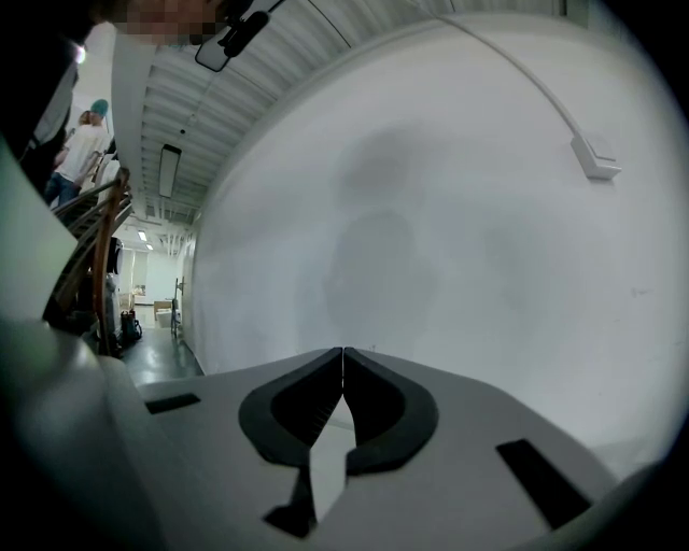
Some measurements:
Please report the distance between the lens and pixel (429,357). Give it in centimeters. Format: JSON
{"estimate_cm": 27.5}

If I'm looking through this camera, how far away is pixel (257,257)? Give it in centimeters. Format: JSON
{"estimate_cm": 64.3}

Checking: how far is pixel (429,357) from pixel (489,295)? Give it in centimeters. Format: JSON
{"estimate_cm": 15.9}

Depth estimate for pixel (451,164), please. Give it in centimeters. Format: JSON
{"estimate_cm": 26.0}

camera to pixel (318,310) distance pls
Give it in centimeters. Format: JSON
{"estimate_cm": 43.2}

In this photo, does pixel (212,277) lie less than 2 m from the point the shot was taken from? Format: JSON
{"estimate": true}

